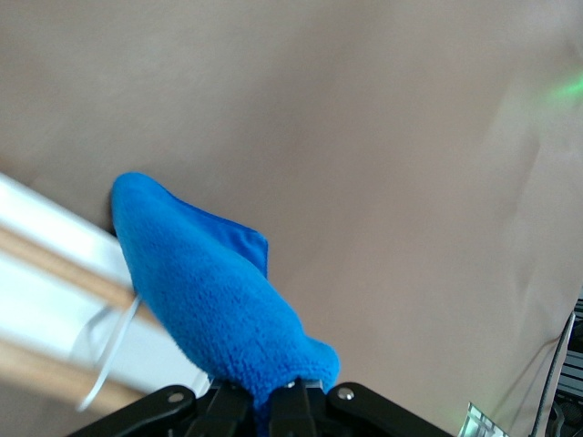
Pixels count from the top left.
Need the farther of the towel located at (x=215, y=310) and the rack located at (x=55, y=264) from the camera.
=> The rack
What distance is the spot at (x=91, y=407) from the camera at?
=> ~283 millimeters
The spot at (x=508, y=54) is how far from the camera?
=> ~650 millimeters
